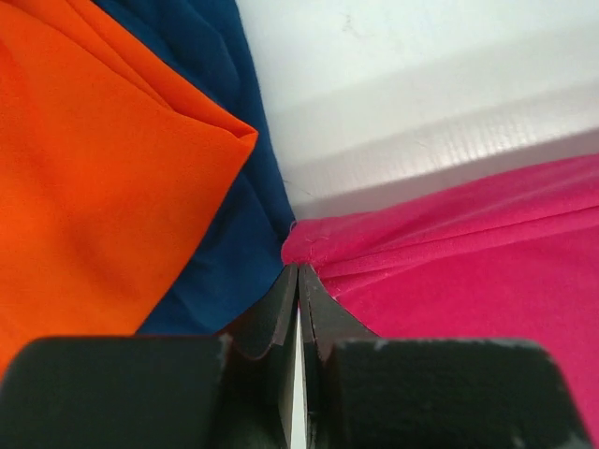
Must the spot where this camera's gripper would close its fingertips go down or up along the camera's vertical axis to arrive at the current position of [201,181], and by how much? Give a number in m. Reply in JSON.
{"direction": "up", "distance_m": 0.038}

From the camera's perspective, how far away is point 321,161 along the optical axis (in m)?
0.219

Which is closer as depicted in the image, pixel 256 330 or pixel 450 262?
pixel 256 330

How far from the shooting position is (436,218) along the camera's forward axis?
6.65 inches

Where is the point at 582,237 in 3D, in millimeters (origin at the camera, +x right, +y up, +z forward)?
(157, -4, 203)

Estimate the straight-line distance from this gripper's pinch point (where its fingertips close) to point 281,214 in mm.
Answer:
66

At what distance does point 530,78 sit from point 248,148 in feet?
0.518

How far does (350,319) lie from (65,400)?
6.8 centimetres

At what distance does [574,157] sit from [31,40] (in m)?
0.268

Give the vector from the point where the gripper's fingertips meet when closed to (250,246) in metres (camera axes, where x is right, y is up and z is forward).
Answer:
(-0.026, 0.009, 0.047)

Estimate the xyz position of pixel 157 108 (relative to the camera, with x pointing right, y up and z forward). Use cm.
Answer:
(-5.9, 4.9, 14.9)

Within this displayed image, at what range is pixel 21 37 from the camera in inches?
5.77

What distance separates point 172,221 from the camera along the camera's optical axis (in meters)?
0.165

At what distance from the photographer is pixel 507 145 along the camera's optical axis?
0.204 meters

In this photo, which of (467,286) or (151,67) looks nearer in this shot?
(151,67)

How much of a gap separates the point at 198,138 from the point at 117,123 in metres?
0.035

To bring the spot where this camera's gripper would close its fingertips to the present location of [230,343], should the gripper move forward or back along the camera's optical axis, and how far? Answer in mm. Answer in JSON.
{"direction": "back", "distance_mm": 114}

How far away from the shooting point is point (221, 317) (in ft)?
0.690

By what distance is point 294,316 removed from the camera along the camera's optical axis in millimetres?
103

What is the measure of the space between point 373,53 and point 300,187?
3.36 inches

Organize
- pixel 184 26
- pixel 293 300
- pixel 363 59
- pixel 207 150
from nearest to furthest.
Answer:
pixel 293 300 < pixel 207 150 < pixel 184 26 < pixel 363 59

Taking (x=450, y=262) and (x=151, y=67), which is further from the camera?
(x=450, y=262)

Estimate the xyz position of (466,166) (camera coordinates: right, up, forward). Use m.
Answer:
(0.094, 0.036, 0.209)

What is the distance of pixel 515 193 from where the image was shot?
0.180 m

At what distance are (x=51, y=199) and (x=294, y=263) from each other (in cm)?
11.4

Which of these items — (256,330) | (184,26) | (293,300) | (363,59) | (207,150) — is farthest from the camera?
(363,59)

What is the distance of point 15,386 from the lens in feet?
0.101
